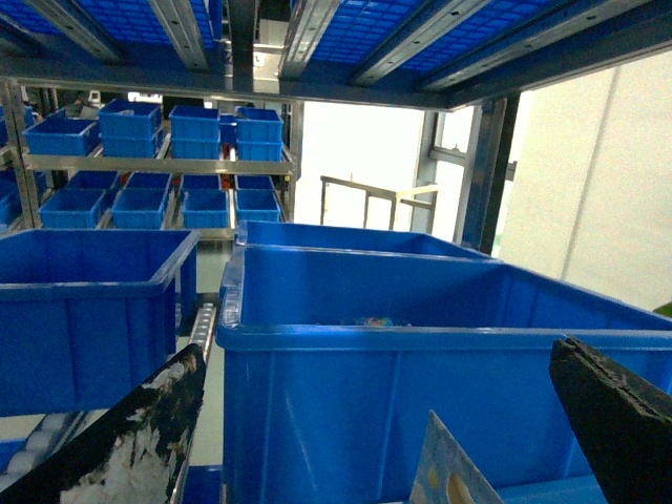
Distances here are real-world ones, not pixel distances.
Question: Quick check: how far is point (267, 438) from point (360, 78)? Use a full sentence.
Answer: Between point (267, 438) and point (360, 78), the distance is 0.629 m.

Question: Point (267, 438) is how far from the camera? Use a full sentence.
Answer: Seen from the camera, point (267, 438) lies at a depth of 0.326 m.

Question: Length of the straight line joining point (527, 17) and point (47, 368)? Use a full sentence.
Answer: distance from point (527, 17) to point (47, 368) is roughly 0.726 m

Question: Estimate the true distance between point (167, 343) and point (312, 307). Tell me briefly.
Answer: Straight-line distance, point (167, 343) to point (312, 307): 0.222 m.

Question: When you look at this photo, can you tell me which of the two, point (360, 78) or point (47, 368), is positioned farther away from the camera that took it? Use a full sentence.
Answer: Out of point (360, 78) and point (47, 368), the one further from the camera is point (360, 78).

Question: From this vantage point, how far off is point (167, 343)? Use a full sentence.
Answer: From the lens, point (167, 343) is about 0.625 m away.

